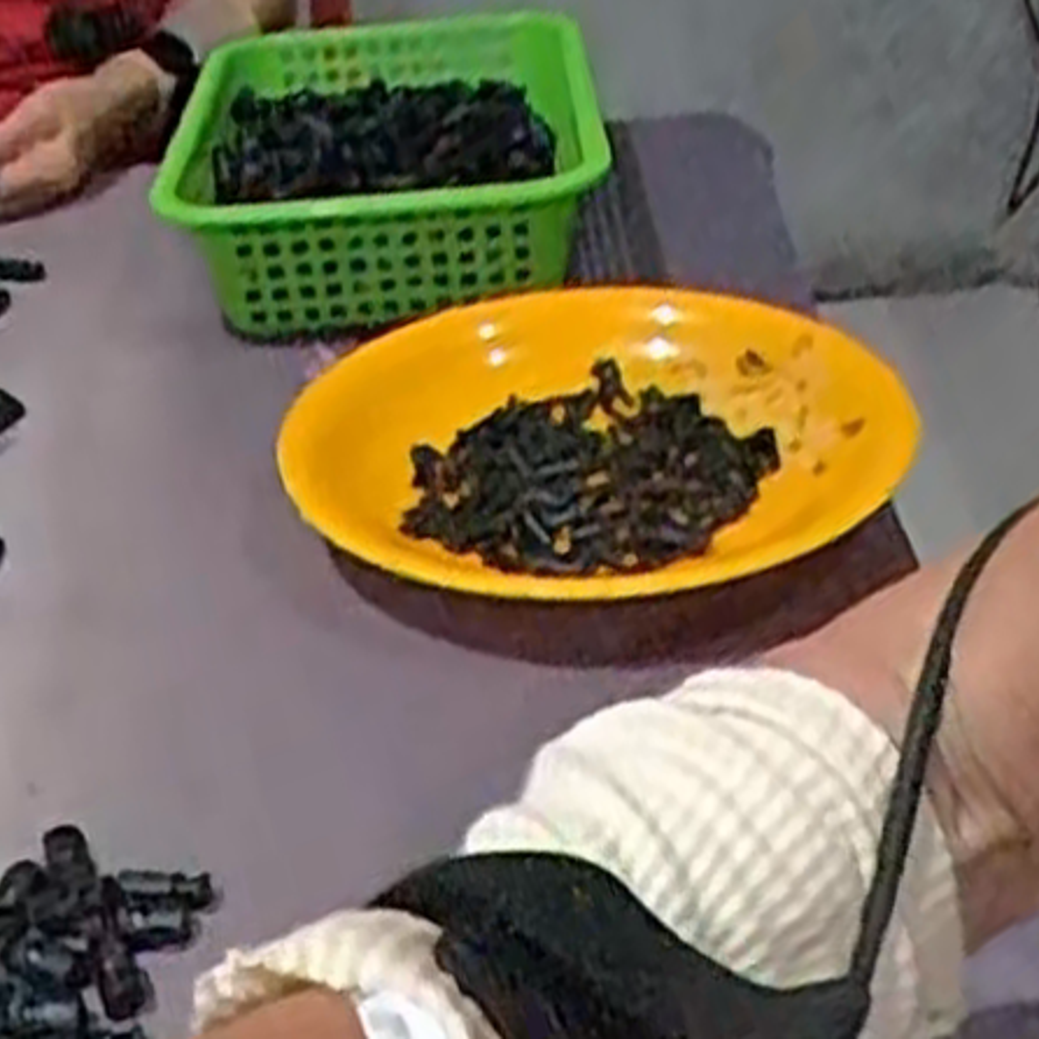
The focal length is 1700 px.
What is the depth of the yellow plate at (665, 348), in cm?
69.0
